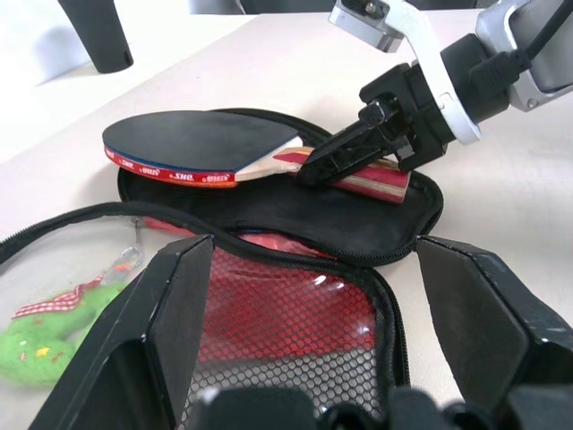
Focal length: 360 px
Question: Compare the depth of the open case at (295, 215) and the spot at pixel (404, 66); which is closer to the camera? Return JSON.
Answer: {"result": "spot at pixel (404, 66)"}

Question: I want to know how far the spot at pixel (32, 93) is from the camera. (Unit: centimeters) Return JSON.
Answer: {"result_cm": 54.7}

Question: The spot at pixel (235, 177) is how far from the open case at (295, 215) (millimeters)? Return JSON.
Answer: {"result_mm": 49}

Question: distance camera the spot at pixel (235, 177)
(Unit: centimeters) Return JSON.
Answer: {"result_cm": 24.5}

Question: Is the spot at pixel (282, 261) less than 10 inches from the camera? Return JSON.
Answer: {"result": true}

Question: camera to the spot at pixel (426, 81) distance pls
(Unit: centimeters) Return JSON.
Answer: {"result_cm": 19.0}

